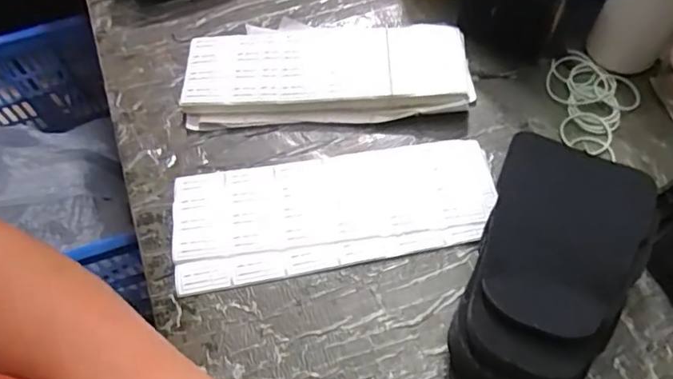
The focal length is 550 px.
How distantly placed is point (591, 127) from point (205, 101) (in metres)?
0.34

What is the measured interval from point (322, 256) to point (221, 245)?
3.20 inches

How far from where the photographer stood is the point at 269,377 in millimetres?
392

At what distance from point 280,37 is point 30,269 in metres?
0.30

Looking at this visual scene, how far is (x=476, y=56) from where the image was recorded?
53.0cm

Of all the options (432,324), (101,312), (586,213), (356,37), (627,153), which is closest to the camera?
(101,312)

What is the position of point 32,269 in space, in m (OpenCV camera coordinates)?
(-0.188, 0.049, 0.337)

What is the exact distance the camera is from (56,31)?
0.81 metres

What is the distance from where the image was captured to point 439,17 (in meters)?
0.53

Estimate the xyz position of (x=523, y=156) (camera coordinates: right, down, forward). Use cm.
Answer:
(13.3, -2.4, 39.5)

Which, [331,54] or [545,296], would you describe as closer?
[545,296]

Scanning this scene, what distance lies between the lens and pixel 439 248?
43.8cm

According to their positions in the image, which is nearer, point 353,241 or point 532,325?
point 532,325

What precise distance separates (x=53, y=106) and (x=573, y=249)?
0.86m

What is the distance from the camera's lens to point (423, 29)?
0.52m

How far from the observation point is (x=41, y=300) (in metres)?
0.32

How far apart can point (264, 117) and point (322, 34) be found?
10.7 centimetres

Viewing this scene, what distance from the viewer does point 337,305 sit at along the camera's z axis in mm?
418

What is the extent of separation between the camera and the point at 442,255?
0.44 meters

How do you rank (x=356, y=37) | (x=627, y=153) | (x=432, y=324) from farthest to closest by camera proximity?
1. (x=356, y=37)
2. (x=627, y=153)
3. (x=432, y=324)

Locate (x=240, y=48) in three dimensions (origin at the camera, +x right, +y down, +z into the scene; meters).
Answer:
(-0.090, -0.132, 0.517)

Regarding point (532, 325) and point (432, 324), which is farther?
point (432, 324)

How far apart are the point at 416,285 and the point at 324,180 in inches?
4.62
